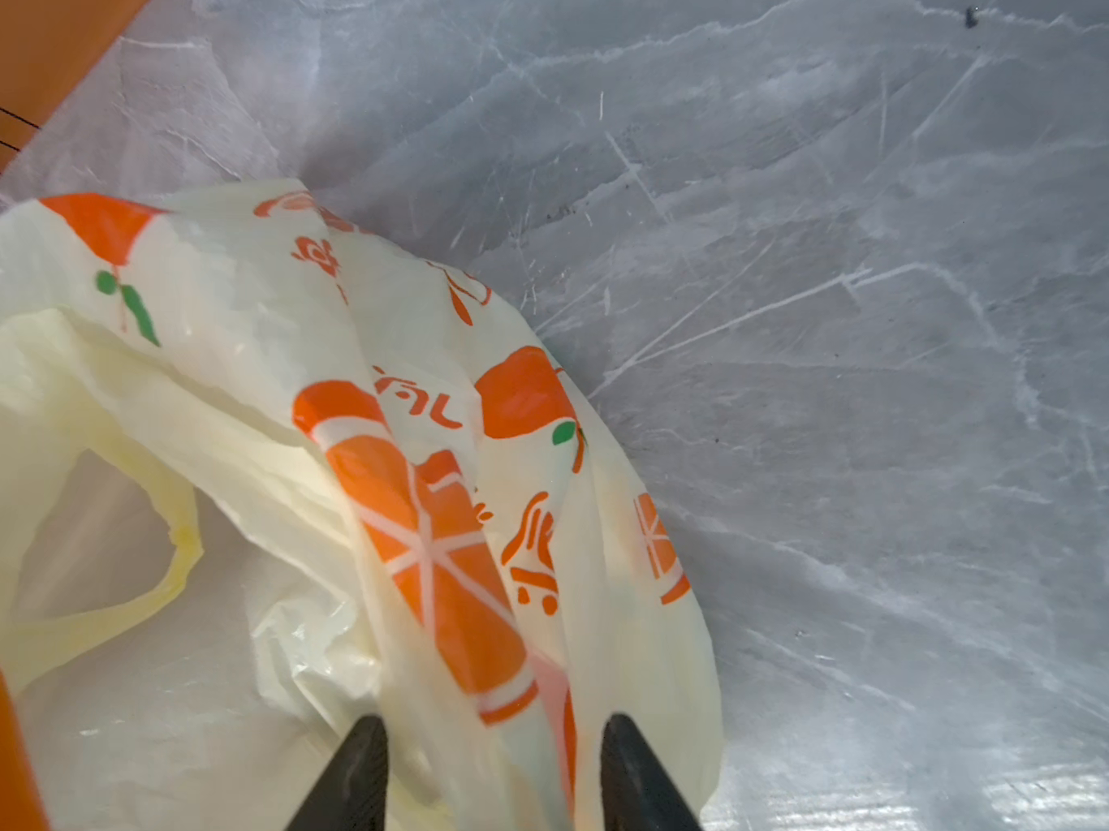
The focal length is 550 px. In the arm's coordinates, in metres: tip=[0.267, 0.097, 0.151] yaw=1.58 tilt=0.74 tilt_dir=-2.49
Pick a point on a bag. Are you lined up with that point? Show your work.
Bag: at (205, 363)
Where the gripper would land if it went straight down: (487, 743)
Offset right in the picture ≈ -0.053 m
Offset up in the picture ≈ 0.064 m
Picture right, in the arm's axes = (cos(yaw), sin(yaw)) = (cos(1.58), sin(1.58)) = (-0.009, 1.000)
Picture up, in the arm's axes = (-sin(yaw), cos(yaw)) = (-1.000, -0.009)
Move = offset right * picture right + offset up * picture up = -0.053 * (-0.009, 1.000) + 0.064 * (-1.000, -0.009) = (-0.064, -0.054) m
Goal = tip + move = (0.267, 0.097) + (-0.064, -0.054) = (0.203, 0.043) m
Length of the move = sqrt((-0.064)^2 + (-0.054)^2) = 0.084 m
Lined up (within 0.02 m)? 0.084 >= 0.02, so no
